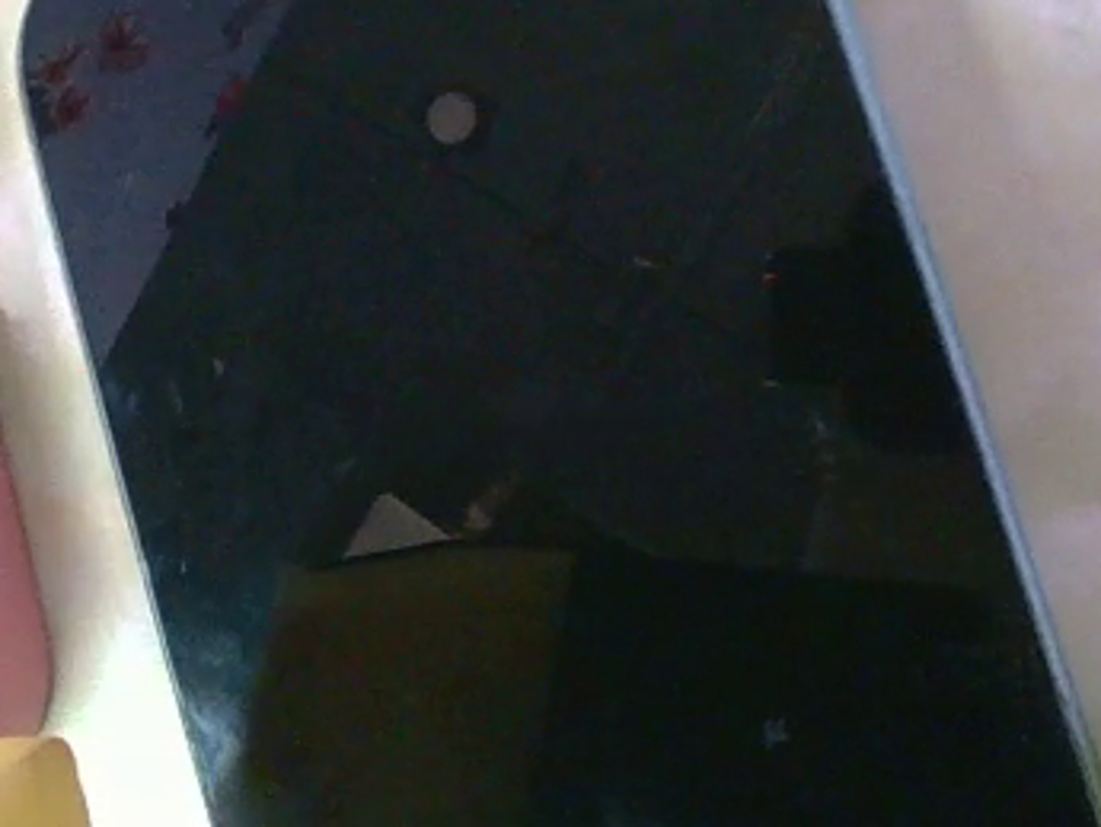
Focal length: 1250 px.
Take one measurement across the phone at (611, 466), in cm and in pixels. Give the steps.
Physical size ≈ 7.1 cm
Edge pixels: (157, 609), (955, 359)
Size in the image = √((955 - 157)² + (609 - 359)²) = 836 px
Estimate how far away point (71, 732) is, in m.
0.120
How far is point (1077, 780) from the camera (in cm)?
8.7
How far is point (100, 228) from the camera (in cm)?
11.2
